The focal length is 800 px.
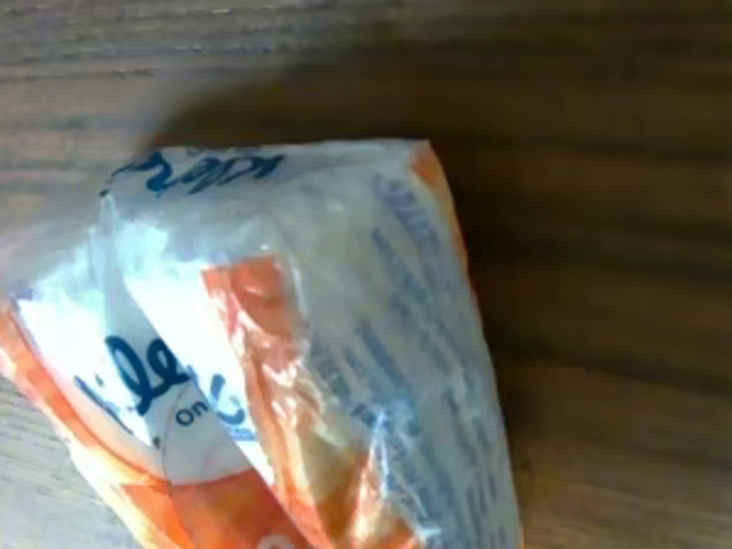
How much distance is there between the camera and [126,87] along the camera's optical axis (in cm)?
9.5

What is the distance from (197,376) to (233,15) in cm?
3.6

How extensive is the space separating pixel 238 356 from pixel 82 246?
0.081 ft

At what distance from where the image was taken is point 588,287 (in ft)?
0.246

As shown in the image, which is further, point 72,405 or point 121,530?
point 121,530

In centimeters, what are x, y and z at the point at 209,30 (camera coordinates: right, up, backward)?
(-1.6, 2.5, -8.5)

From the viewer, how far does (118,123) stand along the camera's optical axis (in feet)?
0.322

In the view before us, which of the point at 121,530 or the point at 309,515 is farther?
the point at 121,530

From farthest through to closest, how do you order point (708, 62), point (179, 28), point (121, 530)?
point (121, 530) > point (179, 28) > point (708, 62)

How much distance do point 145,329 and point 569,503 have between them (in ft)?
0.164

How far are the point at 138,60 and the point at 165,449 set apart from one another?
0.141ft

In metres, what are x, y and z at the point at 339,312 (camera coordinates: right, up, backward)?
(-0.002, -0.003, -0.066)

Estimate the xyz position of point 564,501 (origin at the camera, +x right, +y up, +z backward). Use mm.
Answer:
(23, -26, -88)

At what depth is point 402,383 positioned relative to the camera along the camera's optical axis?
0.069 metres

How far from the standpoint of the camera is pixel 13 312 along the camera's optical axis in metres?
0.086

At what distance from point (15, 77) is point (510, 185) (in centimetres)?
6.6

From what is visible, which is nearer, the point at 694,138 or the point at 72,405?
the point at 694,138

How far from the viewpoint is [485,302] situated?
82 mm

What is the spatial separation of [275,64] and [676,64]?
0.039 meters

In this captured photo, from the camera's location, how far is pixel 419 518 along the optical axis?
0.231 feet

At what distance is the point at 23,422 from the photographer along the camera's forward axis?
0.473ft

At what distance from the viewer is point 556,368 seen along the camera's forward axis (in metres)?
0.081

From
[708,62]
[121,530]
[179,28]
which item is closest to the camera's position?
[708,62]
